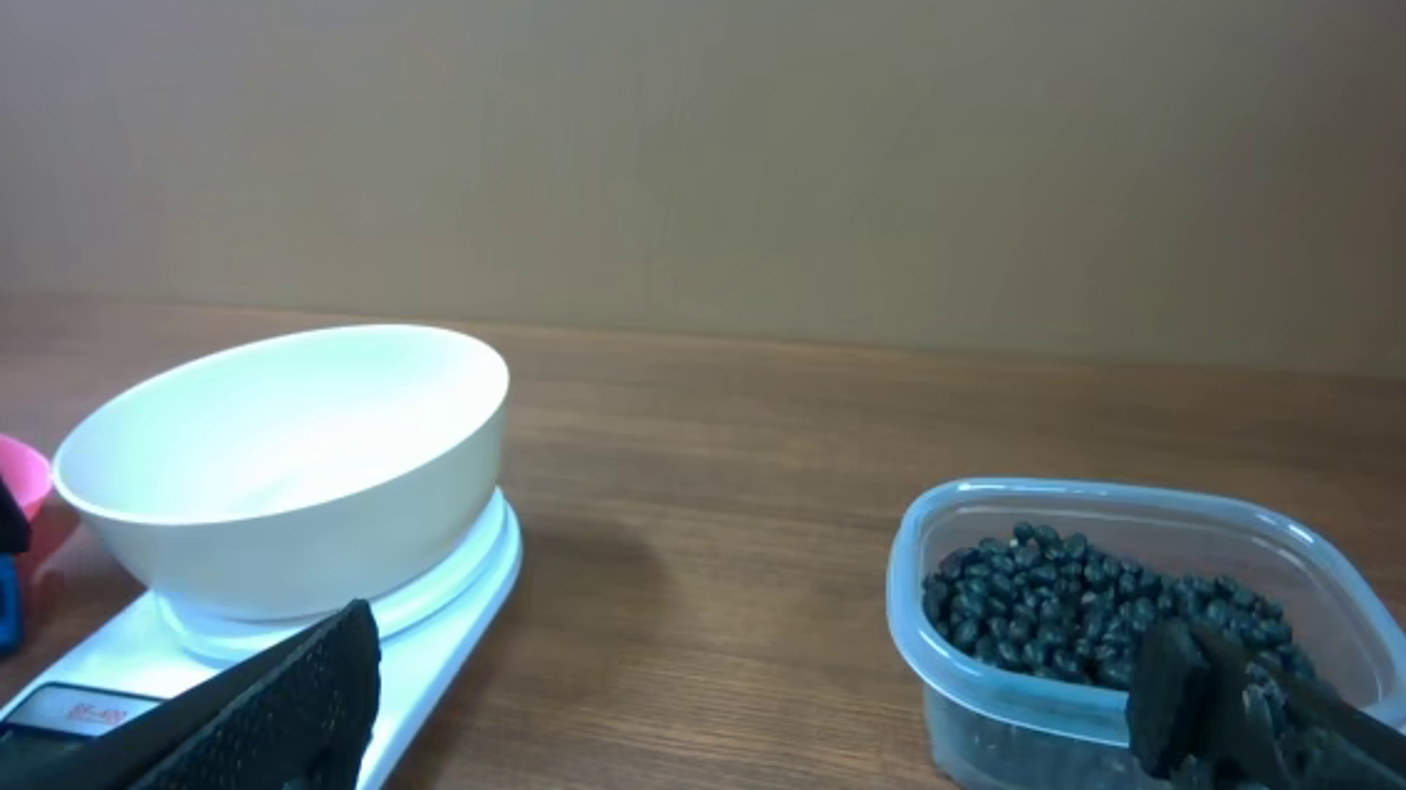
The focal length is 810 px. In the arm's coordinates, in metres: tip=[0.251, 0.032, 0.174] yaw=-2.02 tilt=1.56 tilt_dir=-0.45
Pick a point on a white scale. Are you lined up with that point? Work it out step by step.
White scale: at (164, 647)
Where the gripper would land if it went straight down: below the picture
Error right in the picture ~ -0.243 m
Error up in the picture ~ 0.166 m
Picture right, in the arm's axes = (cos(yaw), sin(yaw)) = (cos(-2.02), sin(-2.02)) = (-0.434, -0.901)
Picture up, in the arm's axes = (-sin(yaw), cos(yaw)) = (0.901, -0.434)
Move = error right * picture right + error up * picture up = -0.243 * (-0.434, -0.901) + 0.166 * (0.901, -0.434) = (0.255, 0.147) m
New position = tip + move = (0.251, 0.032) + (0.255, 0.147) = (0.506, 0.179) m
Distance to move = sqrt(0.255**2 + 0.147**2) = 0.294 m
Lined up (within 0.02 m)? 0.294 >= 0.02, so no
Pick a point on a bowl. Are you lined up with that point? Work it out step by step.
Bowl: at (278, 476)
Where the gripper would land if it went straight down: below the picture
Error right in the picture ~ -0.242 m
Error up in the picture ~ 0.255 m
Picture right, in the arm's axes = (cos(yaw), sin(yaw)) = (cos(-2.02), sin(-2.02)) = (-0.434, -0.901)
Picture up, in the arm's axes = (-sin(yaw), cos(yaw)) = (0.901, -0.434)
Move = error right * picture right + error up * picture up = -0.242 * (-0.434, -0.901) + 0.255 * (0.901, -0.434) = (0.335, 0.107) m
New position = tip + move = (0.251, 0.032) + (0.335, 0.107) = (0.586, 0.139) m
Distance to move = sqrt(0.335**2 + 0.107**2) = 0.352 m
Lined up (within 0.02 m)? 0.352 >= 0.02, so no
